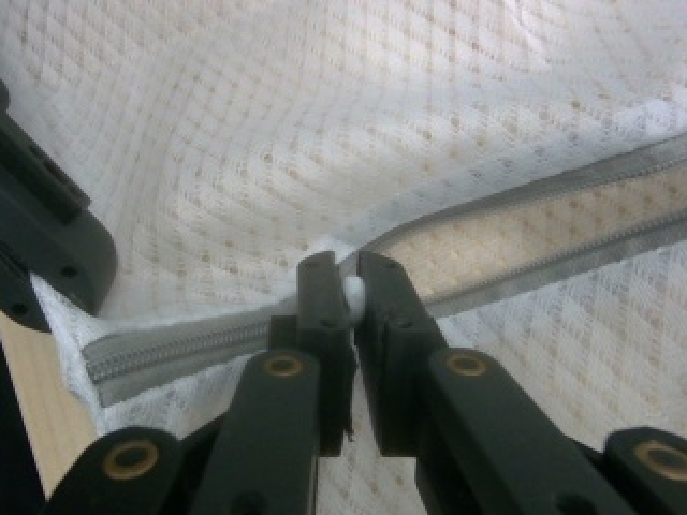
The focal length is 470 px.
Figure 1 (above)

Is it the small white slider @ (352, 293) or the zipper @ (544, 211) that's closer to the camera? The small white slider
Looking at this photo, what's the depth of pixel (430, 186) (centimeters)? Roughly 11.2 centimeters
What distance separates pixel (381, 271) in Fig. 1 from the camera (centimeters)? Roughly 9.0 centimeters
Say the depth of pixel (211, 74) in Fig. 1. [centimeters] Roughly 14.5 centimeters
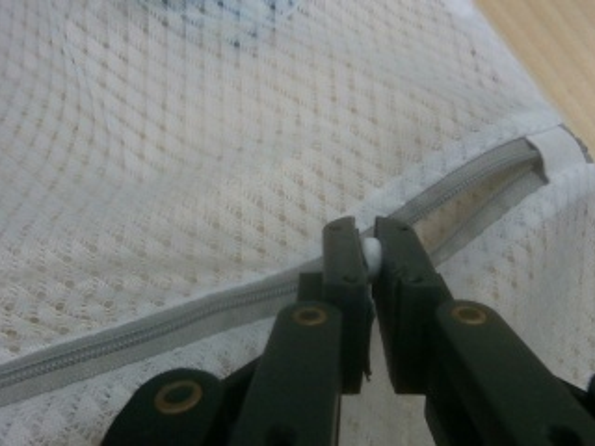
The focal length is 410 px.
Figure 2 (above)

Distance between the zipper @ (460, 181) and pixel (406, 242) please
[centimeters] Roughly 4.4 centimeters
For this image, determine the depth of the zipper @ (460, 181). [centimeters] Roughly 11.7 centimeters
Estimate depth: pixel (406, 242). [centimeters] Roughly 8.6 centimeters
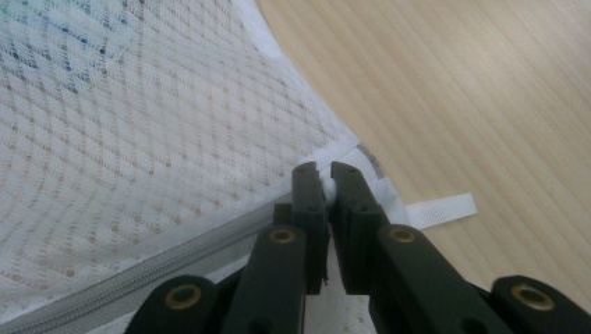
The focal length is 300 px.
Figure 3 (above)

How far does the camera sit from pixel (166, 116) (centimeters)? Roughly 13.2 centimeters
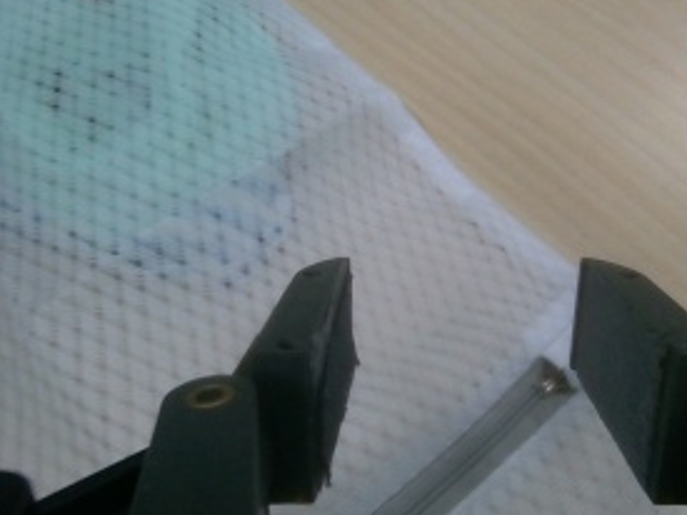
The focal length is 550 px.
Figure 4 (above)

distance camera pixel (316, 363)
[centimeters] Roughly 7.3 centimeters
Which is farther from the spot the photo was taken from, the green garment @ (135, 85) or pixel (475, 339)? The green garment @ (135, 85)
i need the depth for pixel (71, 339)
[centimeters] Roughly 18.4 centimeters
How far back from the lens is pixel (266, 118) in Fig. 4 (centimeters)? Roughly 20.5 centimeters
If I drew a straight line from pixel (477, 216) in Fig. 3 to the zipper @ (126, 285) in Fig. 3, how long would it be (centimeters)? Roughly 14.6 centimeters
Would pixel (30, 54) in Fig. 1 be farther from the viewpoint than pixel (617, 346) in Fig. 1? Yep
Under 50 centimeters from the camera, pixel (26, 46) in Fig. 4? Yep
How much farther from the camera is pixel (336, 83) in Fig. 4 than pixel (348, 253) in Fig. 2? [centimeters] 12.8 centimeters
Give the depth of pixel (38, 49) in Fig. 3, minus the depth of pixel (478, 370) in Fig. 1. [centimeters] 6.0 centimeters
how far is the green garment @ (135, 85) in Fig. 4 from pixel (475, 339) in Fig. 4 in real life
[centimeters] Roughly 15.3 centimeters
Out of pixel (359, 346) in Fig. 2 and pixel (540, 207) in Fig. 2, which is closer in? Pixel (359, 346) in Fig. 2
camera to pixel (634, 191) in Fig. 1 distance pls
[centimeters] Roughly 11.3 centimeters
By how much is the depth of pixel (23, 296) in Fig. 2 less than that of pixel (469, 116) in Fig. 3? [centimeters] 3.5 centimeters
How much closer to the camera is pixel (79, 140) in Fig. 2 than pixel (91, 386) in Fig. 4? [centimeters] 2.4 centimeters
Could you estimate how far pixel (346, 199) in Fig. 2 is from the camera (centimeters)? Roughly 12.5 centimeters
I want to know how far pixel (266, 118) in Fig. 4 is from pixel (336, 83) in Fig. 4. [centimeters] Roughly 3.1 centimeters
